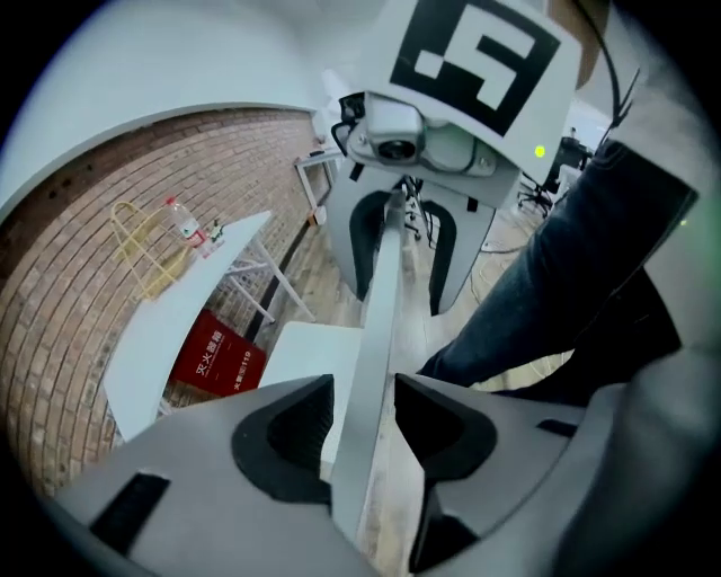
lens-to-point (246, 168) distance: 100 centimeters.
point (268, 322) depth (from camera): 118 centimeters.
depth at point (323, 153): 157 centimeters.
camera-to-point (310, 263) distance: 156 centimeters.
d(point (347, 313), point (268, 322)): 62 centimeters.
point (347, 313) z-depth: 113 centimeters.
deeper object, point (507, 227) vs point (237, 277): Point (507, 227).
